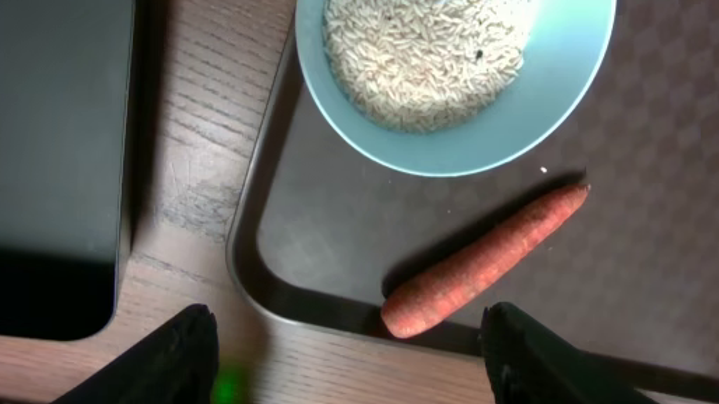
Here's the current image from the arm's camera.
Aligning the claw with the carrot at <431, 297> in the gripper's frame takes 1.8in to the right and 3.8in down.
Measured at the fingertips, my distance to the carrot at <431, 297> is 6.2in.
